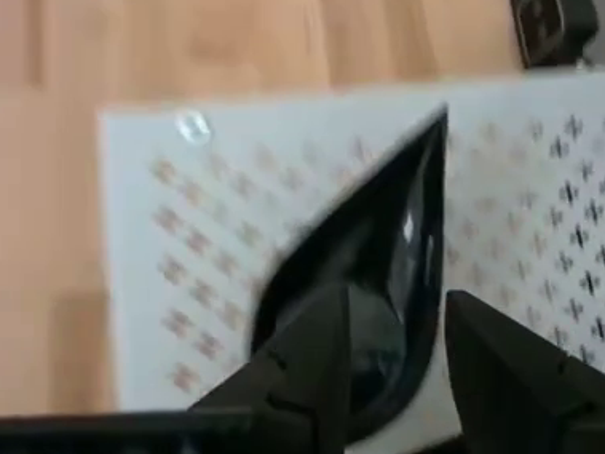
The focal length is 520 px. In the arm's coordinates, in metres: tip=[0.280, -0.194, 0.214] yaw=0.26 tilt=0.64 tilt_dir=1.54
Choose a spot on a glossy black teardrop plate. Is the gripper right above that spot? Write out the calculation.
Glossy black teardrop plate: pixel (372, 248)
Going straight down, the gripper lands at: (370, 321)
Error right in the image: about 0.001 m
Error up in the image: about 0.020 m
Image right, in the arm's axes = (cos(yaw), sin(yaw)) = (cos(0.26), sin(0.26)) = (0.966, 0.257)
Image up, in the arm's axes = (-sin(yaw), cos(yaw)) = (-0.257, 0.966)
Move = error right * image right + error up * image up = 0.001 * (0.966, 0.257) + 0.020 * (-0.257, 0.966) = (-0.004, 0.020) m
Target = tip + move = (0.280, -0.194) + (-0.004, 0.020) = (0.276, -0.174) m
Length of the move = sqrt((-0.004)^2 + 0.020^2) = 0.02040 m
Lined up (within 0.02 m)? 0.02040 >= 0.02, so no
